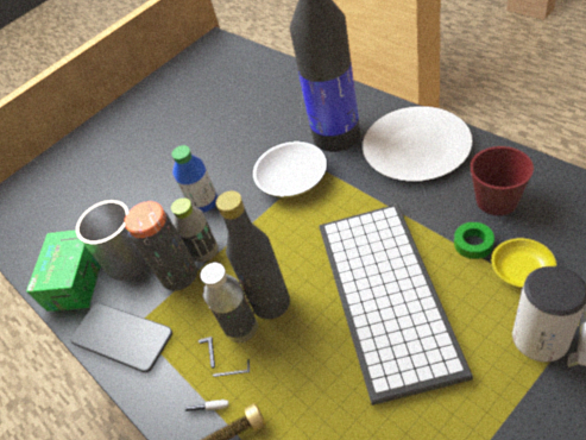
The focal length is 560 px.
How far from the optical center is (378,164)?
0.96 meters

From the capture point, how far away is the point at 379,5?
183.1 cm

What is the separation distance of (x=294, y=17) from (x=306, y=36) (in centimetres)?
3.8

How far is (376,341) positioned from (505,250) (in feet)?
0.77

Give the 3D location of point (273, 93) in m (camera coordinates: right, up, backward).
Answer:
(-0.039, 0.261, -1.164)

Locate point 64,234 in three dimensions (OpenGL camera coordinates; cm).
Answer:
(-38.0, -2.5, -92.7)

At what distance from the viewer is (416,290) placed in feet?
2.59

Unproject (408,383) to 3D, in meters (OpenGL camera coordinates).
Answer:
(0.144, -0.204, -0.706)

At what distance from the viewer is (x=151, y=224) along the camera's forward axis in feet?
2.54

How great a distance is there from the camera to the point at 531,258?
2.630 ft

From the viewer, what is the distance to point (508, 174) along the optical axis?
2.864 feet

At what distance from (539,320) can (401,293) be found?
0.645 feet

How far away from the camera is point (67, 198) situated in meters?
1.08

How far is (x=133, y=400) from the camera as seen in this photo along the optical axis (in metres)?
0.78

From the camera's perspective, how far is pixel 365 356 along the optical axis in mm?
740

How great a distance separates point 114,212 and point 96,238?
55mm

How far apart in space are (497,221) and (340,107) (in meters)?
0.31
